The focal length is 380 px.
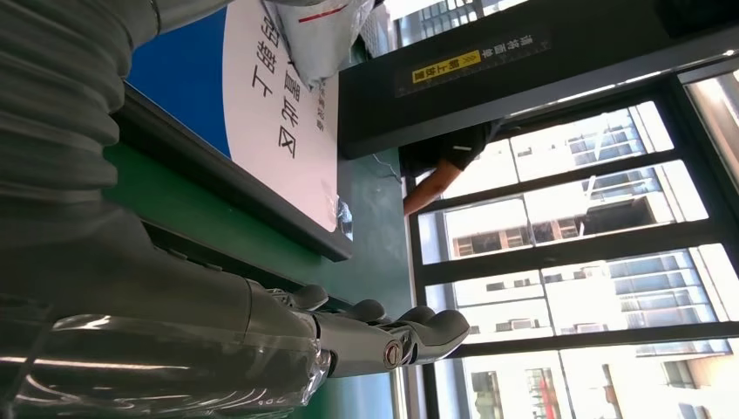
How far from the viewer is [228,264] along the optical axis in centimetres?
28.3

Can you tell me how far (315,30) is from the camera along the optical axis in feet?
1.17
